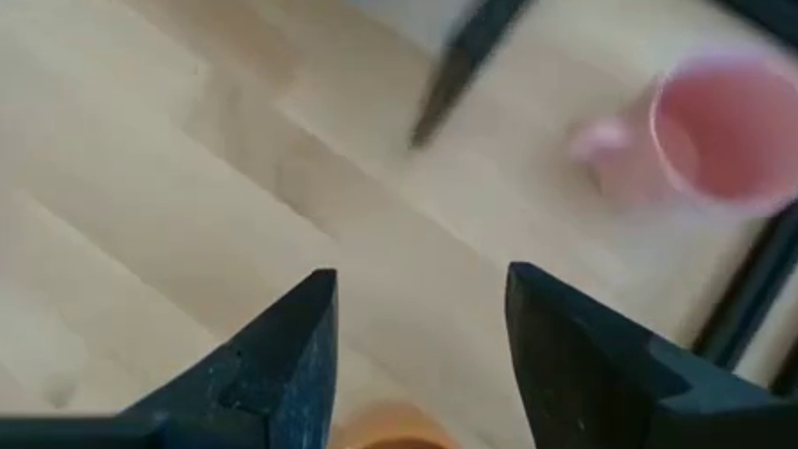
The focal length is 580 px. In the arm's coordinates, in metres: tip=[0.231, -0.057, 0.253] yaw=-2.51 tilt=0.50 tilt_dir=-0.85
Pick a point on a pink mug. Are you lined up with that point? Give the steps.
Pink mug: at (732, 134)
Going straight down, the gripper lands at: (403, 282)
Offset right in the image ≈ 0.197 m
Offset up in the image ≈ 0.089 m
Image right, in the arm's axes = (cos(yaw), sin(yaw)) = (cos(-2.51), sin(-2.51)) = (-0.807, -0.590)
Image up, in the arm's axes = (-sin(yaw), cos(yaw)) = (0.590, -0.807)
Move = offset right × image right + offset up × image up = 0.197 × (-0.807, -0.590) + 0.089 × (0.590, -0.807) = (-0.106, -0.188) m
Goal = tip + move = (0.231, -0.057) + (-0.106, -0.188) = (0.125, -0.245) m
Length of the move = √((-0.106)² + (-0.188)²) = 0.216 m
Lined up (within 0.02 m)? 0.216 ≥ 0.02, so no
